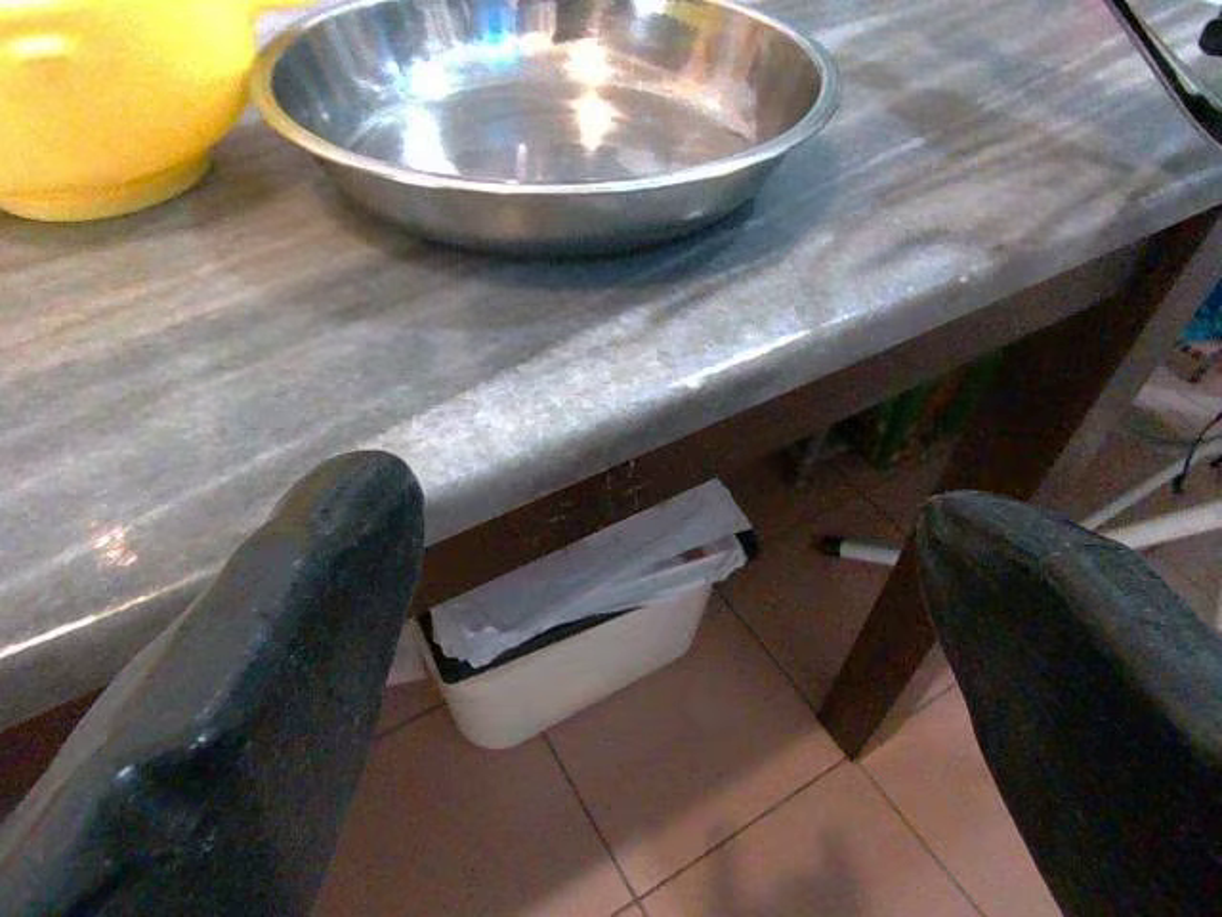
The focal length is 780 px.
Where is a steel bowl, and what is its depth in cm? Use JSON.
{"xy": [527, 125], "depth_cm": 25.6}
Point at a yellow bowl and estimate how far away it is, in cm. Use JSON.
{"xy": [121, 90], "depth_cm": 18.1}
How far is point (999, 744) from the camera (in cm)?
8.2
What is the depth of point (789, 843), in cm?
80.7
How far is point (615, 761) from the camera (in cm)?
85.5
